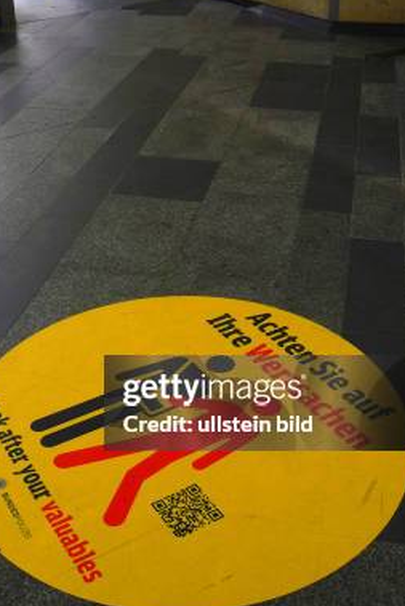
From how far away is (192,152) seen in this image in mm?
4967

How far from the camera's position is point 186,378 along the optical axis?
298cm

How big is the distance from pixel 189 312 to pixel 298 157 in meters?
1.89

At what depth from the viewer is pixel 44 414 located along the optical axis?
283cm

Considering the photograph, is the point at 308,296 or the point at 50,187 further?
the point at 50,187

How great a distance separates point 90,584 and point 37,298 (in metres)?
1.54

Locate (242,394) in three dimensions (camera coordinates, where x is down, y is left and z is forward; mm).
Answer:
(320, -141, 2910)

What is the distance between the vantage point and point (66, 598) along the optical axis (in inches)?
87.4

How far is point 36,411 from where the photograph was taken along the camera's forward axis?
112 inches

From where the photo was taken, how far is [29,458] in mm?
2657

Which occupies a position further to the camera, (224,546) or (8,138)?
(8,138)

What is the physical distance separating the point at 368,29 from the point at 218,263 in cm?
452

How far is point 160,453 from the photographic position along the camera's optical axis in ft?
8.73

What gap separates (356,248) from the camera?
3.89 metres

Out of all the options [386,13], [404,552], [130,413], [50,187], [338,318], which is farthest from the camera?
[386,13]

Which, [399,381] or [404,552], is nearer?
[404,552]

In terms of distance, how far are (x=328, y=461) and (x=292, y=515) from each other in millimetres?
267

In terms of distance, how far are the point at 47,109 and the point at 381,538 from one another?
4.26 m

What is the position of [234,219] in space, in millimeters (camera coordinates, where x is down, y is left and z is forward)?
(-427, -164, 4150)

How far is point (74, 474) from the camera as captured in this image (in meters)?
2.59

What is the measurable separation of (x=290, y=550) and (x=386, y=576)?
0.87 ft

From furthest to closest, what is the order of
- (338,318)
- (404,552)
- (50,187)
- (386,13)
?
(386,13) > (50,187) > (338,318) > (404,552)

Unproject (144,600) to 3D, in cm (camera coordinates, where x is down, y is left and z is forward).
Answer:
(78, 15, 221)
